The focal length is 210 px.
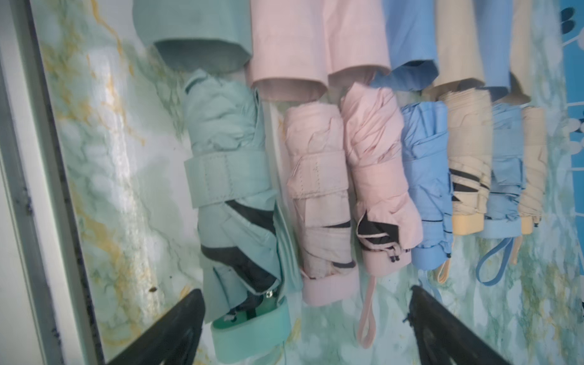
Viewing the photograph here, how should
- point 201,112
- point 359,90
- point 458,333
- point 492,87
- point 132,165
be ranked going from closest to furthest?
point 458,333
point 201,112
point 132,165
point 359,90
point 492,87

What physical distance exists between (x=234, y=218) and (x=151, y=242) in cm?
7.2

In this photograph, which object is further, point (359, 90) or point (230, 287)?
point (359, 90)

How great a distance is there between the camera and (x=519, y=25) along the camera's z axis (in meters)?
0.270

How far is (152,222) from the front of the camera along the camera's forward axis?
0.158 metres

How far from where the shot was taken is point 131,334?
155mm

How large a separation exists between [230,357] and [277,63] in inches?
7.38

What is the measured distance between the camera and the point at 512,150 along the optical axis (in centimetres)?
25.9

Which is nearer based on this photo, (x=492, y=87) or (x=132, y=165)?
(x=132, y=165)

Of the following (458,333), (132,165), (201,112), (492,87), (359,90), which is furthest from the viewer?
(492,87)

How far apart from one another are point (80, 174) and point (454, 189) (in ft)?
1.102

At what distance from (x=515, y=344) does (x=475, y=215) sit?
0.298 metres

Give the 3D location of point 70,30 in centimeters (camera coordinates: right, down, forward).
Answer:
(-14.2, -9.0, 14.0)

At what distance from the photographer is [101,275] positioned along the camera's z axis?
0.149 m

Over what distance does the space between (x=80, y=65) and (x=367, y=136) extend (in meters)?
0.205

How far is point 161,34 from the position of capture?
0.117m

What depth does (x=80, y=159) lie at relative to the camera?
5.66 inches

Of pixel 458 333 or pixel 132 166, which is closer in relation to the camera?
pixel 458 333

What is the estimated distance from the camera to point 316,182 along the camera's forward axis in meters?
0.161

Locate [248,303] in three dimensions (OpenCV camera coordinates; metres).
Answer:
(-0.029, 0.078, 0.147)

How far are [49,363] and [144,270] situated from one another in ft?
0.220

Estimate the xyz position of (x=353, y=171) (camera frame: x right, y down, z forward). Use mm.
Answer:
(56, -9, 190)

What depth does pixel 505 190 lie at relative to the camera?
0.254 metres
